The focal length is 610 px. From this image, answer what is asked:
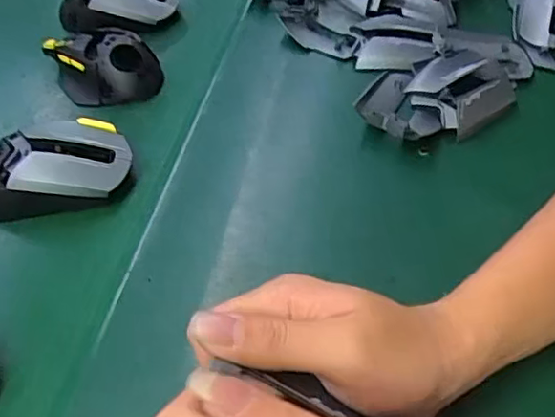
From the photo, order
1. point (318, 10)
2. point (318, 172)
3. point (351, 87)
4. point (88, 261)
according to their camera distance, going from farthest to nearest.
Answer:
point (318, 10), point (351, 87), point (318, 172), point (88, 261)

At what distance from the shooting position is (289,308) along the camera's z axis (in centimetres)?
25.0

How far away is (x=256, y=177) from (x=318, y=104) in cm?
8.5

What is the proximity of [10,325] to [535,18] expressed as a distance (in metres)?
0.452

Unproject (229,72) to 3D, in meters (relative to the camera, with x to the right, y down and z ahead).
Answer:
(-0.037, -0.106, 0.476)

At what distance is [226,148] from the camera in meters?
0.427

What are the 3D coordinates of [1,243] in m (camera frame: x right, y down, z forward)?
(-0.179, 0.023, 0.398)

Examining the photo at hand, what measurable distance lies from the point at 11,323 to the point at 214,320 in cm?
17.2

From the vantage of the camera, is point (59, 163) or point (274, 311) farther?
point (59, 163)

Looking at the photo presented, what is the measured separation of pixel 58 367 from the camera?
33.3cm

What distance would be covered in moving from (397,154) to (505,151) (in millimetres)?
77

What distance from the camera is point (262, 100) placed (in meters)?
0.458

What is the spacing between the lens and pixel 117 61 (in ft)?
1.578

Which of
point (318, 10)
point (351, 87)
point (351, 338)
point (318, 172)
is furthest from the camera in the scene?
point (318, 10)

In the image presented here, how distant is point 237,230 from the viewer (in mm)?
381

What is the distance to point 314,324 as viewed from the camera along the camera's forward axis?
24.2 centimetres

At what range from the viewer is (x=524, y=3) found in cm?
51.4

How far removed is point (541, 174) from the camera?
0.428 metres

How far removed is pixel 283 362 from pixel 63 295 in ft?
0.602

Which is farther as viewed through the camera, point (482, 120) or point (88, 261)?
point (482, 120)

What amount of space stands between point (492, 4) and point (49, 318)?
436 mm

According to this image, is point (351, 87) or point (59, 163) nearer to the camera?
point (59, 163)

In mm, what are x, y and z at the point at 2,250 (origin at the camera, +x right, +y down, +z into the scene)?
(-176, 27, 393)
